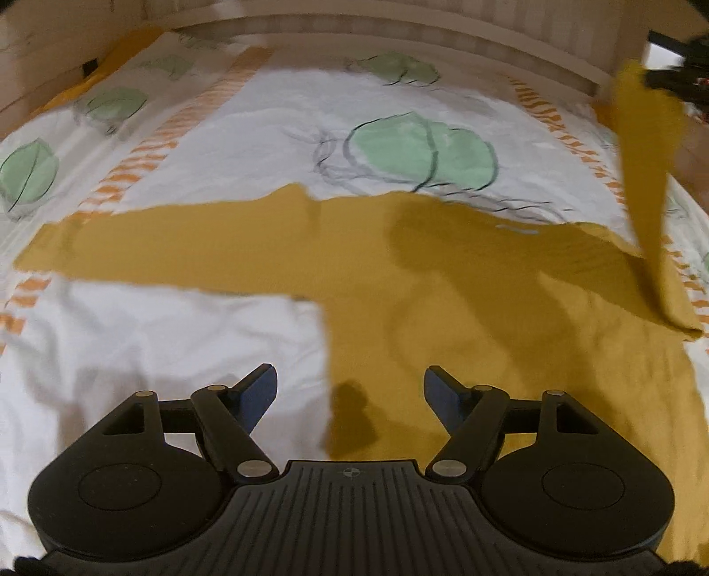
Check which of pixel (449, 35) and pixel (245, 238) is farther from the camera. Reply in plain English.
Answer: Comparing pixel (245, 238) and pixel (449, 35), the more distant object is pixel (449, 35).
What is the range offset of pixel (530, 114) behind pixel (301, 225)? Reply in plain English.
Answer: The depth offset of pixel (530, 114) relative to pixel (301, 225) is 38.8 cm.
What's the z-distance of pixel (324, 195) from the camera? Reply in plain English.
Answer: The z-distance from the camera to pixel (324, 195) is 33.8 cm.
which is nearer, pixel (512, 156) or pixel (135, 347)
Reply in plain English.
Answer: Of the two, pixel (512, 156) and pixel (135, 347), the one nearest the camera is pixel (135, 347).
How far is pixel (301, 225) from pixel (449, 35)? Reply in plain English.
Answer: The direct distance between pixel (301, 225) and pixel (449, 35) works out to 104.5 cm.
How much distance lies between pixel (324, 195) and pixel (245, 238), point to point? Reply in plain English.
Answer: The distance from pixel (324, 195) to pixel (245, 238) is 10.8 cm.
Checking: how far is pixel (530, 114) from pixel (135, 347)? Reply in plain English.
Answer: The distance separating pixel (530, 114) and pixel (135, 347) is roughly 93.3 cm.
